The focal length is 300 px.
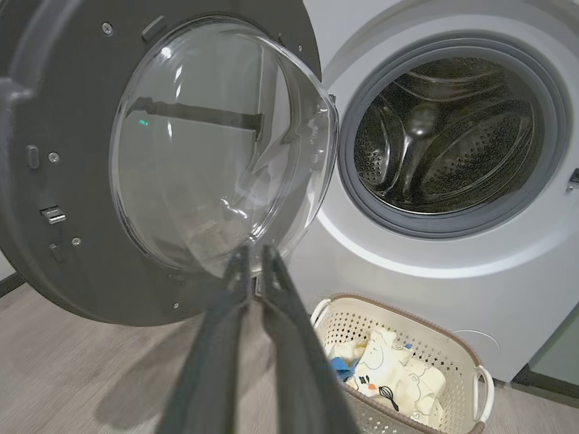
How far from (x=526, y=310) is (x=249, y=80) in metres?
0.62

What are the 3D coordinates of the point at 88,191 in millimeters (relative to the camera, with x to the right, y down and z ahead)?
(-166, -20, 228)

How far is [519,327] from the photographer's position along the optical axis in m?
0.60

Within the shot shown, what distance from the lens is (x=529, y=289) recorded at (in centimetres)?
55.4

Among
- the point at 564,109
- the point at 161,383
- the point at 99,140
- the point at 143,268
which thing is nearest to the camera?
the point at 99,140

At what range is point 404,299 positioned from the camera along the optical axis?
0.65m

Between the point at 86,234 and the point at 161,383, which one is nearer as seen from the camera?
the point at 86,234

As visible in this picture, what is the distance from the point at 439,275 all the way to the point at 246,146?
1.520ft

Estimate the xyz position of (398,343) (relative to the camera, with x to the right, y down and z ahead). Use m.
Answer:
(0.225, 0.266, 0.653)

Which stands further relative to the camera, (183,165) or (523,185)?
(523,185)

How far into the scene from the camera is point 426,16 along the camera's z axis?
1.406 feet

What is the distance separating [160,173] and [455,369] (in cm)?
62.7

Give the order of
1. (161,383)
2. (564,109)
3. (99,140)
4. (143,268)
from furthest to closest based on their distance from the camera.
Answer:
(161,383), (564,109), (143,268), (99,140)

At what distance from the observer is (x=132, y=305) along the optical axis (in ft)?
1.04

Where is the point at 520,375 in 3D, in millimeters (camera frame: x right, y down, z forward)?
(493, 340, 675)

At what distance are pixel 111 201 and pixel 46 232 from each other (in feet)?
0.19

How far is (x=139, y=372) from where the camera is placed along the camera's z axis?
2.029 ft

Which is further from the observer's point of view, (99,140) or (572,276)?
(572,276)

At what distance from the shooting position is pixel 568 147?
0.45m

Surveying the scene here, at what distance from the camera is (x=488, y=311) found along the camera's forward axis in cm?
60.1

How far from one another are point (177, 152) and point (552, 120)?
0.51 m

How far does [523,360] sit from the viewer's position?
632 millimetres

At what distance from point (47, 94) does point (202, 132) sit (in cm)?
14.4
